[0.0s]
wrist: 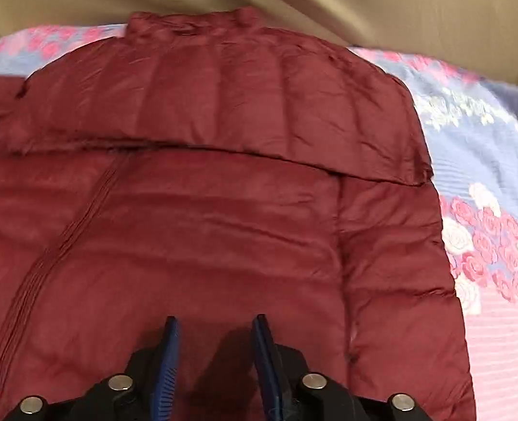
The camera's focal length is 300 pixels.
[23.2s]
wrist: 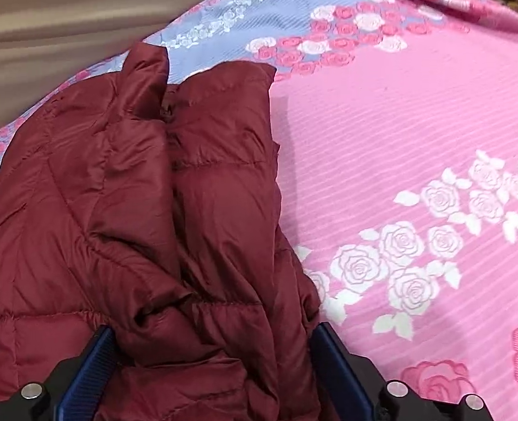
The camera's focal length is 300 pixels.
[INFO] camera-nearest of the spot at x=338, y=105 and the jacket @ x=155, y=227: the jacket @ x=155, y=227
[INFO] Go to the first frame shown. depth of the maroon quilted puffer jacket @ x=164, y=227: 16.8 cm
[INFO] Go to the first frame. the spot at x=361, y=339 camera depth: 13.1 cm
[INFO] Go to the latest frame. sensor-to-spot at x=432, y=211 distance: 14.6 cm
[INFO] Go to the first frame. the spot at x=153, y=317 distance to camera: 12.7 cm
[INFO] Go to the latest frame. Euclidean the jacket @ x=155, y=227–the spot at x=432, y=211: 14.0 cm
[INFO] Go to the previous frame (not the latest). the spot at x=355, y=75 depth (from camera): 27.7 cm
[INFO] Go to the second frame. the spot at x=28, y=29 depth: 36.8 cm
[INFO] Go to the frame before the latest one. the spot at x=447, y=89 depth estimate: 34.5 cm
